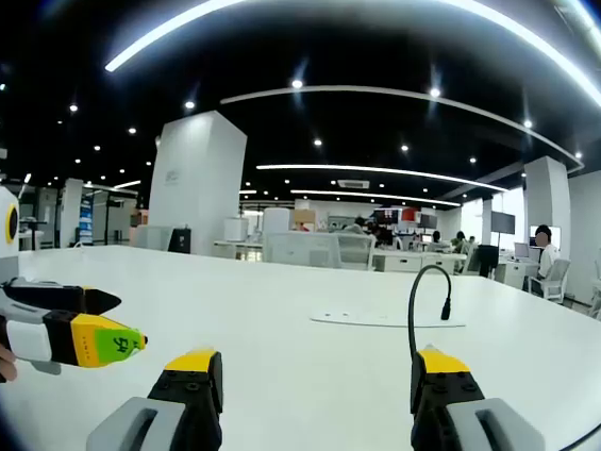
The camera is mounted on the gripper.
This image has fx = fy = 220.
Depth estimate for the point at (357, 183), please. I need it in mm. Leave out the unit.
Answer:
4992
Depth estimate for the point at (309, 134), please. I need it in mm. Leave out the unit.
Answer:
4075
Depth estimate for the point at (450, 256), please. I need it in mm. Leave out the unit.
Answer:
2187
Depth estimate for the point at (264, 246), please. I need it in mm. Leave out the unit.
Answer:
1149
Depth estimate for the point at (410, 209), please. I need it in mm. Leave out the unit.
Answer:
5037
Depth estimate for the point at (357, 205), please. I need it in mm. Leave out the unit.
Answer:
5294
